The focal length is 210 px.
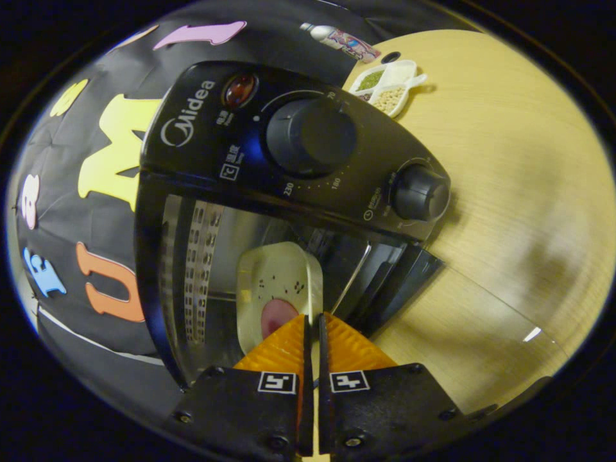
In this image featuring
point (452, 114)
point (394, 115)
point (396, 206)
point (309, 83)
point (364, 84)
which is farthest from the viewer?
point (364, 84)

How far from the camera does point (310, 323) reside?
0.418ft

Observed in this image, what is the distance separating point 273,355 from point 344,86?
52.9cm

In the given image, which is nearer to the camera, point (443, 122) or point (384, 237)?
point (384, 237)

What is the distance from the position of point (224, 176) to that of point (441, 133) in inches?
8.31

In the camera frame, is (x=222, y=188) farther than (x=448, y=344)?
No

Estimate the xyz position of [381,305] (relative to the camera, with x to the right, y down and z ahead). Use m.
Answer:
(0.066, 0.076, 0.164)

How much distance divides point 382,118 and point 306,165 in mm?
51

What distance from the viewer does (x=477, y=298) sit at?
0.349 ft

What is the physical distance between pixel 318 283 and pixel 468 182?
0.160 metres

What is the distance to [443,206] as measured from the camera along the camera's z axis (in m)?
0.102

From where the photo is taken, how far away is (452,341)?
10.8 cm

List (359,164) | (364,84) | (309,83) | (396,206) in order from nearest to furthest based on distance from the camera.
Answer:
1. (309,83)
2. (359,164)
3. (396,206)
4. (364,84)

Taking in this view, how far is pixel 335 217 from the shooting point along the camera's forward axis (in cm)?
10.1

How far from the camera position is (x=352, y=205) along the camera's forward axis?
0.327 ft

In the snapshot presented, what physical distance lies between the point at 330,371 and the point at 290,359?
0.022 metres

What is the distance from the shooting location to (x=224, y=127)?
62 millimetres

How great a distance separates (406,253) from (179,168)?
0.166 meters

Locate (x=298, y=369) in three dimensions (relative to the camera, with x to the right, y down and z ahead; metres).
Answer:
(-0.005, 0.073, 0.074)

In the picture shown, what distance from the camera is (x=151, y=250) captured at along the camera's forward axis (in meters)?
0.076

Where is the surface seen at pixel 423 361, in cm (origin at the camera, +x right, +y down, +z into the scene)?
(10.1, 12.8, 12.1)

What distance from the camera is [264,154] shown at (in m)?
0.074
